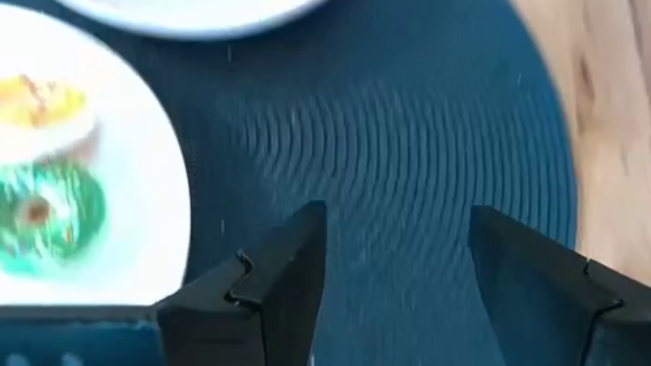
* **gap fingertips the yellow donut at (24, 109):** 16 cm.
* **the green donut at (33, 213) lateral displacement:** 14 cm to the left.
* **the white plate at (132, 187) left/right of gripper:** Left.
